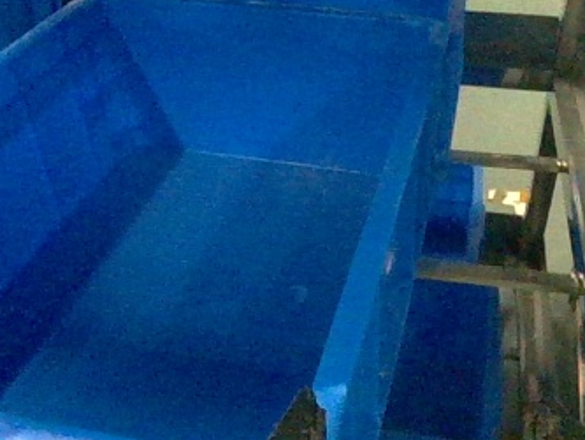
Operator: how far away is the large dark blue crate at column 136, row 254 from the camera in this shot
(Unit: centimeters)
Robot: 61.9
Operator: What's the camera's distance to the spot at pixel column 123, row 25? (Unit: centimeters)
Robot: 66.1
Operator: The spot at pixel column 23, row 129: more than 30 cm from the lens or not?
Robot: yes
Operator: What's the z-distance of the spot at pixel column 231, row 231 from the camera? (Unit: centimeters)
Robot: 63.8
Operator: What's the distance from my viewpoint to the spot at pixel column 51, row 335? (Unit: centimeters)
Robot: 55.2
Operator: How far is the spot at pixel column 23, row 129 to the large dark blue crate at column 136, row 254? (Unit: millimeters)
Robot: 135
